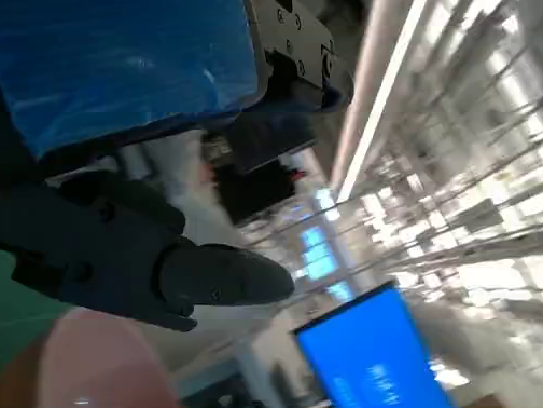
(1) 70 cm: is the spot at pixel <388, 385> farther than that from the camera? (Y/N)
Solution: Y
(2) The spot at pixel <265, 371> is further than the spot at pixel <135, 377> by how much? (Unit: centimetres)
Solution: 71 cm
(3) So is the spot at pixel <413, 321> further from the camera than 90 cm, would you say? (Y/N)
Solution: Y
(4) From the camera, how far is the spot at pixel <204, 384>? (Unit: centimetres)
Solution: 106 cm
(5) Estimate how far the spot at pixel <388, 385> lies from the spot at pixel <135, 377> in the physical scene. (Unit: centimetres)
Solution: 103 cm
